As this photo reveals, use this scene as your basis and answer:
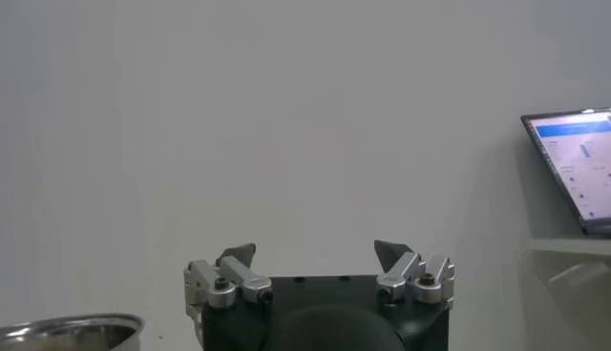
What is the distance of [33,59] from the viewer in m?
0.627

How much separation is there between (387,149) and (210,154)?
35.4 centimetres

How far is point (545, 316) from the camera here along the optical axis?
608 mm

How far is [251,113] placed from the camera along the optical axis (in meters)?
0.635

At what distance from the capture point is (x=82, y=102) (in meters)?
0.622

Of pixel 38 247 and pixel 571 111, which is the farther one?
pixel 571 111

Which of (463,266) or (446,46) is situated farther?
(446,46)

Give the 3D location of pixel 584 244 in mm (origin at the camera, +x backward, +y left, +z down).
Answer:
(-497, -443, 102)

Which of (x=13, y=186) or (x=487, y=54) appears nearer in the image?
(x=13, y=186)

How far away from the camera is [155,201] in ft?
1.989

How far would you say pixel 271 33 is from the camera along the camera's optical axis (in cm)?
65.6

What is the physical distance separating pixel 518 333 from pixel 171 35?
2.992ft

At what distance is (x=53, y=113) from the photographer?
0.615 m

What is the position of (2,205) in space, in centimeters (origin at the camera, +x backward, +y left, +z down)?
(-58.8, 57.5, 4.6)

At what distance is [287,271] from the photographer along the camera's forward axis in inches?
23.63

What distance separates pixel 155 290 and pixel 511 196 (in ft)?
2.385

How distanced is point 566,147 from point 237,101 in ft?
2.158

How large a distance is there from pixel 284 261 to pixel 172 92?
1.330ft

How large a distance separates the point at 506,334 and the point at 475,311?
0.236ft

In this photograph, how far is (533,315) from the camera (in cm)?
60.7

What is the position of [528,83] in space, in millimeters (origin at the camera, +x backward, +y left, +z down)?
(-679, -482, -213)
